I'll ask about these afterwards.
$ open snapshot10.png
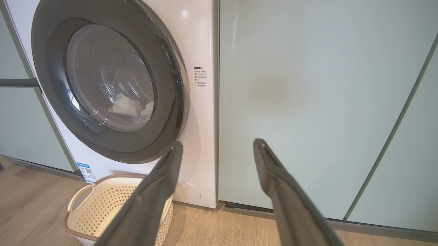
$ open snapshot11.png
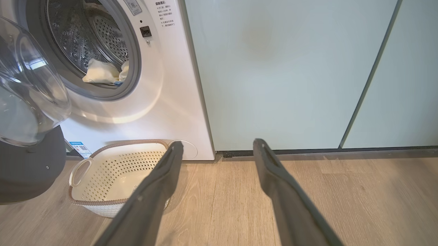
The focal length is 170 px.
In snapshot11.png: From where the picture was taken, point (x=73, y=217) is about 23 in away.
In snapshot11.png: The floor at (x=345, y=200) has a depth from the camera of 20 in.
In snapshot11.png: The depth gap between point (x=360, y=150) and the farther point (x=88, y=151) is 5 in.
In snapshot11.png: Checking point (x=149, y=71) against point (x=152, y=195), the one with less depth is point (x=152, y=195).
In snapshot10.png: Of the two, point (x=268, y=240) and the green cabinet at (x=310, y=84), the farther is point (x=268, y=240).
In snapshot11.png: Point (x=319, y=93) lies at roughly 18 in from the camera.
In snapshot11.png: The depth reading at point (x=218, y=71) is 17 in.
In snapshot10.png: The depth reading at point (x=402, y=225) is 20 in.
